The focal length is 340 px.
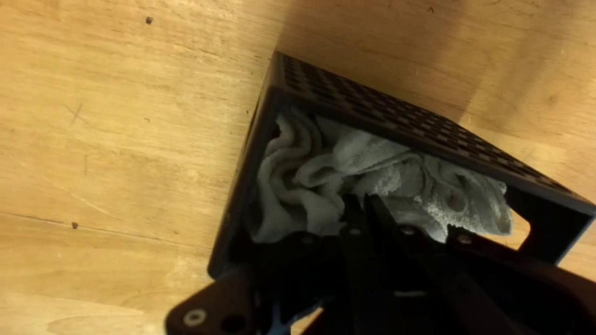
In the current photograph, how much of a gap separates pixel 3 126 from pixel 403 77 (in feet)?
0.918

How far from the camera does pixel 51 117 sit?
0.775 feet

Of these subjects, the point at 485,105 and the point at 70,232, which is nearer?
the point at 485,105

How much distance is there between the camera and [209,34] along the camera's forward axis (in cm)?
22.1

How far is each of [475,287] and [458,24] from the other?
7.74 inches

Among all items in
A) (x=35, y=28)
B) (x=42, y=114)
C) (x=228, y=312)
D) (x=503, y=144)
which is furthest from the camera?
(x=503, y=144)

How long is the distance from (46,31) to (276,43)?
14.4cm

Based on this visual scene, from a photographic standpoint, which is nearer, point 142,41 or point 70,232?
point 142,41

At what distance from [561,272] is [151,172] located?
0.246 m

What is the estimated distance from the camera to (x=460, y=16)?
0.225m

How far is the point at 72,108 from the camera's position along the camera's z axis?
235mm

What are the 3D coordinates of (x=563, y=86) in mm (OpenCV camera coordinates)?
(192, -60, 248)

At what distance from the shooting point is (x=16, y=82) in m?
0.226

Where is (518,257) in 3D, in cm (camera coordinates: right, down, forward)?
(7.0, 2.8, 11.0)

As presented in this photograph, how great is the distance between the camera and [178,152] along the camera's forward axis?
25.1 cm

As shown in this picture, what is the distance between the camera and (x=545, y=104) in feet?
0.830

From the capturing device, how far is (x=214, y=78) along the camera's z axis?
0.232m

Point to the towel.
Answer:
[367,151]
